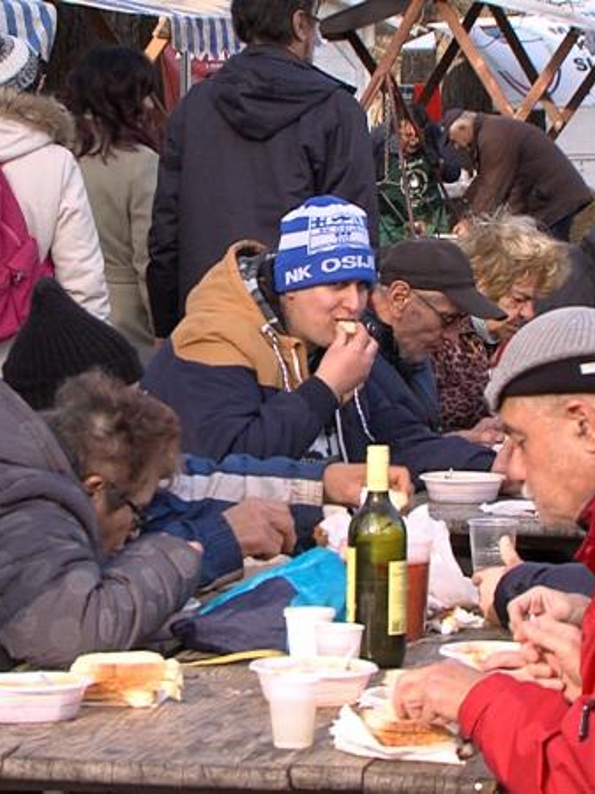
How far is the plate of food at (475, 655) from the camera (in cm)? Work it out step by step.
Endpoints: (439, 651), (519, 651)
Real size ≈ 14.7 cm
Size in pixels = 519 - 439 = 80 px
Focal length ≈ 2000 px
Depth = focal length · real size / size in pixels = 2000 · 14.7 / 80 = 367.5 cm
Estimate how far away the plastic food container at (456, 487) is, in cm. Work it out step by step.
Endpoints: (420, 480), (504, 480)
Real size ≈ 22.5 cm
Size in pixels = 504 - 420 = 84 px
Depth = focal length · real size / size in pixels = 2000 · 22.5 / 84 = 535.7 cm
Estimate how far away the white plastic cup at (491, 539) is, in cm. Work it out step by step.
Endpoints: (483, 515), (483, 570)
Real size ≈ 12.7 cm
Size in pixels = 570 - 515 = 55 px
Depth = focal length · real size / size in pixels = 2000 · 12.7 / 55 = 461.8 cm
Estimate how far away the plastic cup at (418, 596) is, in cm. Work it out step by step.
Endpoints: (419, 541), (415, 640)
Real size ≈ 19.2 cm
Size in pixels = √((419 - 415)² + (640 - 541)²) = 99 px
Depth = focal length · real size / size in pixels = 2000 · 19.2 / 99 = 387.9 cm
